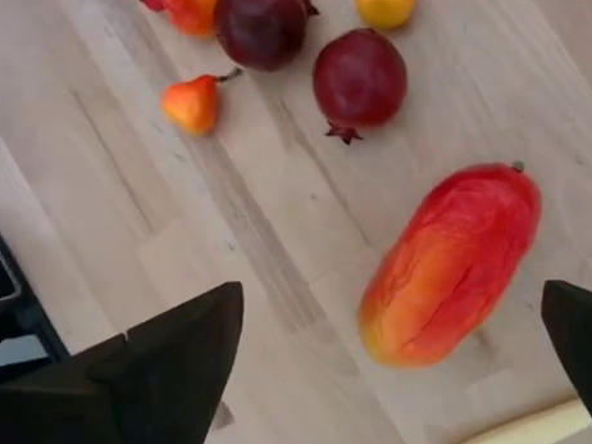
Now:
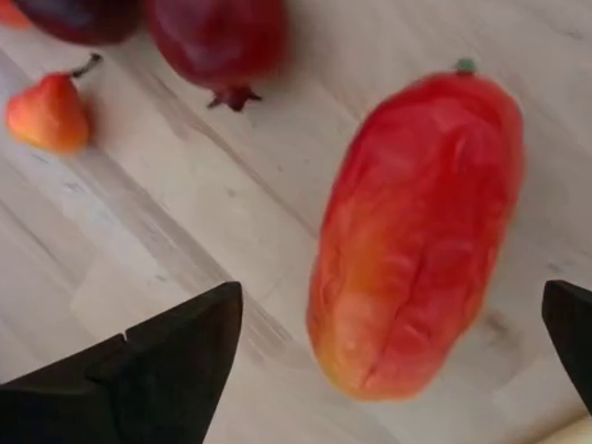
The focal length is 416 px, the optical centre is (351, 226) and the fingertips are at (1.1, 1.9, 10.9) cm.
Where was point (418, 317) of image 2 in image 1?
[453, 309]
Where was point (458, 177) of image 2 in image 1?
[502, 231]
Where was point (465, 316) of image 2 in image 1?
[480, 316]
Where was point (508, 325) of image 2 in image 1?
[489, 339]
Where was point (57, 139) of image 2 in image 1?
[194, 121]
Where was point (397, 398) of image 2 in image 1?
[418, 365]
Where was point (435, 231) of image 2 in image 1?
[479, 259]
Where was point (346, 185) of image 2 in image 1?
[427, 216]
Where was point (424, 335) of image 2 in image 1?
[454, 322]
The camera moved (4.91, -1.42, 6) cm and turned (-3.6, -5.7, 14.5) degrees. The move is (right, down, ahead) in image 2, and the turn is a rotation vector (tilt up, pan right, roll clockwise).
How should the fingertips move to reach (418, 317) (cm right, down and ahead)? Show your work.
Match in image 1: (453, 309)
Lens distortion: small
Without the rotation = (453, 309) rotated by (3.6, 5.7, -14.5) degrees = (512, 251)
Disparity in x = 512 - 418 = 94 px
Pixels from centre = 512 - 351 = 161 px
Depth = (focal length × move right - pixels from centre × move ahead) / disparity = (416 × 4.91 - 161 × 6) / 94 = (2042.56 - 966) / 94 = 1076.56 / 94 = 11.5 cm
Right of the camera = (x - centre x) × depth / focal length = (418 - 351) × 11.5 / 416 = 1.9 cm
Down from the camera = (y - centre y) × depth / focal length = (317 - 226) × 11.5 / 416 = 2.5 cm
From the fingertips = (right, down, depth) - fingertips = (1.9, 2.5, 11.5) - (1.1, 1.9, 10.9) = (0.8, 0.6, 0.6) cm
Is that point where the fingertips would close? yes
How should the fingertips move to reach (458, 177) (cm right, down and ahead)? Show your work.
Match in image 1: (502, 231)
Lens distortion: small
Without the rotation = (502, 231) rotated by (3.6, 5.7, -14.5) degrees = (544, 160)
Disparity in x = 544 - 458 = 86 px
Pixels from centre = 544 - 351 = 193 px
Depth = (focal length × move right - pixels from centre × move ahead) / disparity = (416 × 4.91 - 193 × 6) / 86 = (2042.56 - 1158) / 86 = 884.56 / 86 = 10.3 cm
Right of the camera = (x - centre x) × depth / focal length = (458 - 351) × 10.3 / 416 = 2.6 cm
Down from the camera = (y - centre y) × depth / focal length = (177 - 226) × 10.3 / 416 = -1.2 cm
From the fingertips = (right, down, depth) - fingertips = (2.6, -1.2, 10.3) - (1.1, 1.9, 10.9) = (1.5, -3.1, -0.6) cm
Is that point where the fingertips would close? no
